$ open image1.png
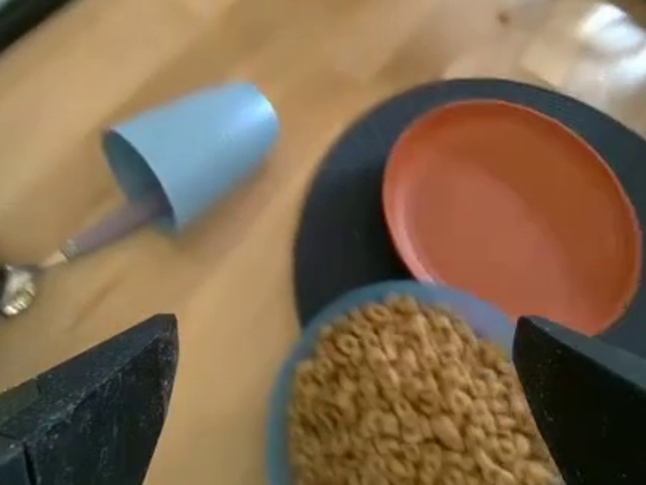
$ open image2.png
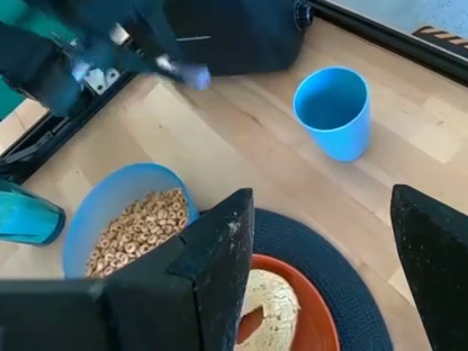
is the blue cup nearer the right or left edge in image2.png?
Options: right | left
right
